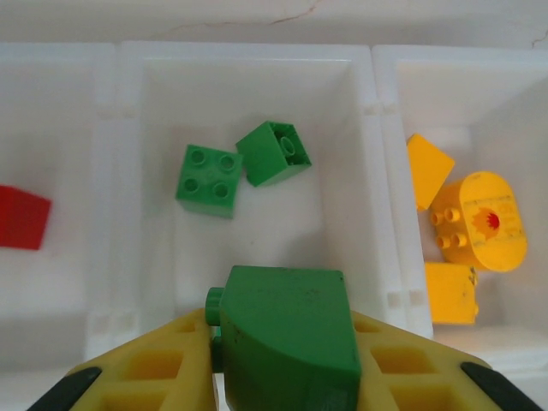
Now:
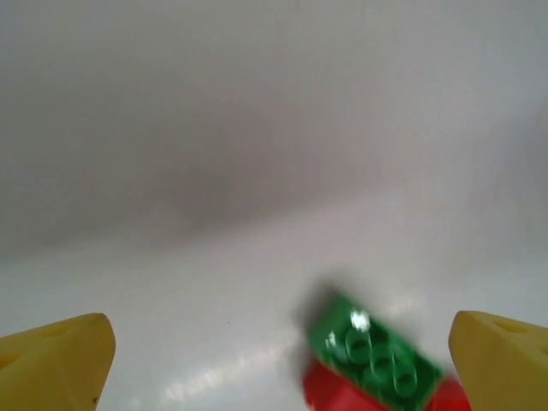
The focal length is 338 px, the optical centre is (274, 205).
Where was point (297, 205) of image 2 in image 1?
out of view
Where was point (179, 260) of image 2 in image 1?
out of view
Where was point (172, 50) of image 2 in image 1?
out of view
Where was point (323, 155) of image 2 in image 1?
out of view
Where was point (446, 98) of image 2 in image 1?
out of view
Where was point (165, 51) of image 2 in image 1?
out of view
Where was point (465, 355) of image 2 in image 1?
on the gripper
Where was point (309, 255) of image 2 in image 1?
out of view
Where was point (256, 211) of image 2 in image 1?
out of view
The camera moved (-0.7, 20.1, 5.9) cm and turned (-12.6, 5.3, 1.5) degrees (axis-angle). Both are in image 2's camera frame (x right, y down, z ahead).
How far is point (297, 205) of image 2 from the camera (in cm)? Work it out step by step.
In image 1: out of view, so can't triangulate
Estimated depth ≈ 17.5 cm
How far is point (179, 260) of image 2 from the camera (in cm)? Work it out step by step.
In image 1: out of view, so can't triangulate
Estimated depth ≈ 16.3 cm
